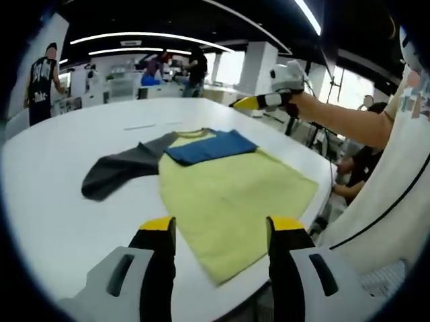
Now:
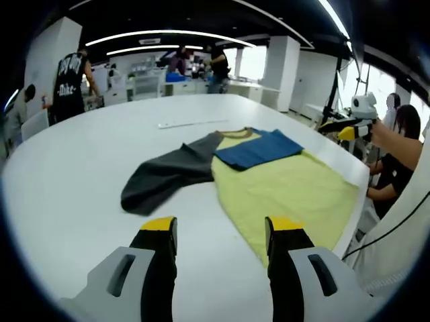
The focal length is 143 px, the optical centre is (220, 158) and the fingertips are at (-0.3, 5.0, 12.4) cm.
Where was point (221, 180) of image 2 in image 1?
[165, 173]
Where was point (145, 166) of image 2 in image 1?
[104, 159]
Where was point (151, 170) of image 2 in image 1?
[108, 164]
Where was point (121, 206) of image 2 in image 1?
[81, 193]
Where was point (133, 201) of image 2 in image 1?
[90, 189]
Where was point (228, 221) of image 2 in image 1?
[164, 210]
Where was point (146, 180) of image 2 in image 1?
[103, 171]
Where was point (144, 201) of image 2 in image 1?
[100, 189]
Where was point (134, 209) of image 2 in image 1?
[92, 196]
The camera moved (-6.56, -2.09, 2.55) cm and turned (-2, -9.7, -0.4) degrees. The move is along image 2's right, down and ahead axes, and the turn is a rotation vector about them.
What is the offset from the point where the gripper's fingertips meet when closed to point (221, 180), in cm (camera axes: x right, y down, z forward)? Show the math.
Same point in image 1: (165, 173)
Lens distortion: too large to triangulate
Depth by eye ~ 27.4 cm
Right of the camera = (x - centre x) * depth / focal length = (221 - 220) * 27.4 / 143 = 0.2 cm
Down from the camera = (y - centre y) * depth / focal length = (180 - 158) * 27.4 / 143 = 4.2 cm
Offset = (right, down, depth) - fingertips = (0.2, 4.2, 27.4) - (-0.3, 5.0, 12.4) = (0.5, -0.8, 15.0) cm
Would the fingertips close on that exact spot? no
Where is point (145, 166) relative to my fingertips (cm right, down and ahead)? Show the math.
Same point in image 1: (104, 159)
Lens distortion: significant, but it mostly cancels in the depth
Corrected for the turn = (104, 159) rotated by (2, 9.7, 0.4) degrees = (140, 154)
Disparity in y = 154 - 166 = -12 px
Pixels from centre = 154 - 158 = -4 px
Depth = (focal length * move down - pixels from centre * move ahead) / disparity = (143 * (-2.09) - (-4) * 2.55) / (-12) = (-298.87 - (-10.2)) / (-12) = -288.67 / (-12) = 24.1 cm
Right of the camera ~ -14.0 cm
Down from the camera ~ 1.3 cm
Offset = (right, down, depth) - fingertips = (-14.0, 1.3, 24.1) - (-0.3, 5.0, 12.4) = (-13.7, -3.7, 11.7) cm
Would the fingertips close on that exact spot? no
